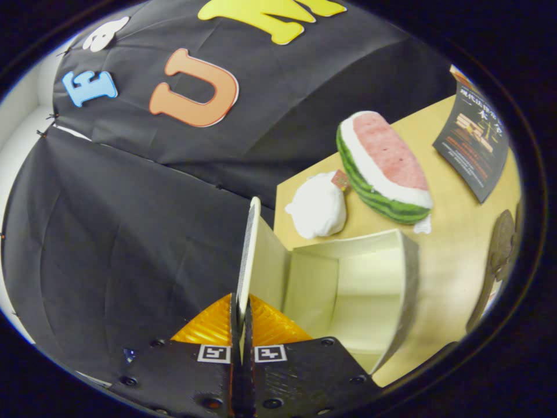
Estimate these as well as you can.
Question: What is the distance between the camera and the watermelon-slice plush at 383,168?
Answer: The distance from the camera to the watermelon-slice plush at 383,168 is 28.7 cm.

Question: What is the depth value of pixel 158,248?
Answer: Looking through the camera, pixel 158,248 is about 66.6 cm away.

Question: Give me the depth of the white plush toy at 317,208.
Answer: The range from the camera to the white plush toy at 317,208 is 41.5 cm.

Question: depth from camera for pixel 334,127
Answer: Pixel 334,127 appears at a camera distance of 56.3 cm.

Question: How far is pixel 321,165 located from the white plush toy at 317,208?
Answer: The distance from pixel 321,165 to the white plush toy at 317,208 is 26.8 cm.

